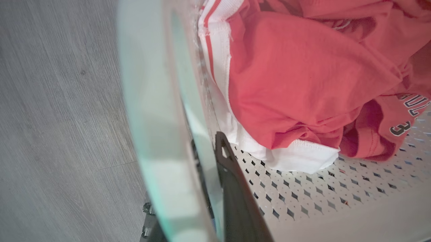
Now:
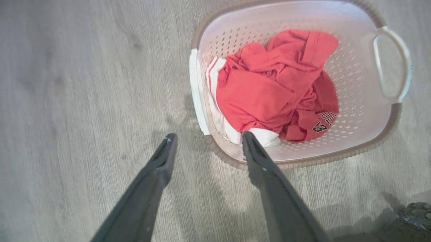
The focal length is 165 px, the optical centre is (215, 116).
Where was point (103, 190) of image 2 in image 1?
[69, 108]
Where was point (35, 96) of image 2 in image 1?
out of view
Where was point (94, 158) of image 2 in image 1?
[51, 75]
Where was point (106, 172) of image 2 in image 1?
[67, 90]
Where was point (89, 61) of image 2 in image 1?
out of view
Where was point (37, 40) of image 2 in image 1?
out of view
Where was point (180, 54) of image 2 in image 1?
out of view
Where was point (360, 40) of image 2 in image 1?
out of view
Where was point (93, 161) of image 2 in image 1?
[51, 79]
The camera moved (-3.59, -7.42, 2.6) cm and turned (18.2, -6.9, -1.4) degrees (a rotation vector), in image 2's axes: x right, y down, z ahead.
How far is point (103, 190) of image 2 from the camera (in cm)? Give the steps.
Match in image 1: (69, 108)
Lens distortion: too large to triangulate
Depth ≈ 36.4 cm
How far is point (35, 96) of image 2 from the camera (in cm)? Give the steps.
Match in image 1: out of view, so can't triangulate
Depth ≈ 36.8 cm
